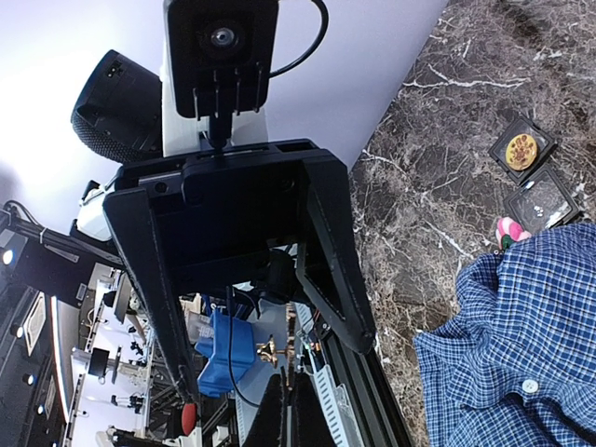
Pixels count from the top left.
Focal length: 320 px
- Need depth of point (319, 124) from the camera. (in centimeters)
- 60.6 centimeters.
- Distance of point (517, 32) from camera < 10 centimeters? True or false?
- False.
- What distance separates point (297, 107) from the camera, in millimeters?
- 583 millimeters.
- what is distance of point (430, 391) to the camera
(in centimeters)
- 30.3 centimeters.
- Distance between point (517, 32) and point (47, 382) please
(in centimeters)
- 619.1 centimeters.
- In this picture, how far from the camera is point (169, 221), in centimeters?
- 13.0 centimeters.
